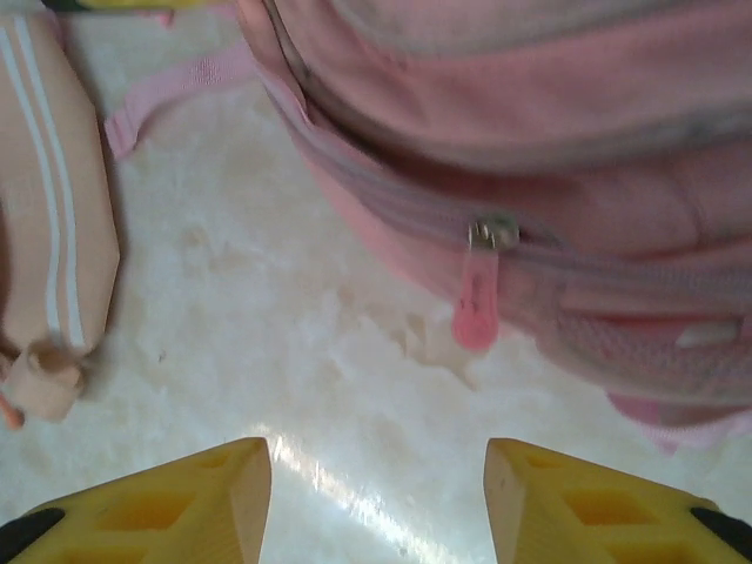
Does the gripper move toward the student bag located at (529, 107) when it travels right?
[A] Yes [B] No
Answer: [A]
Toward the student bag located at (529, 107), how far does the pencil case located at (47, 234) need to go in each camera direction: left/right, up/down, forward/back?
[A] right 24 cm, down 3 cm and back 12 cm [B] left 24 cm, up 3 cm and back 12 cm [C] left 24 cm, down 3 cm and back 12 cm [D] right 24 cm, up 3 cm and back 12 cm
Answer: [D]
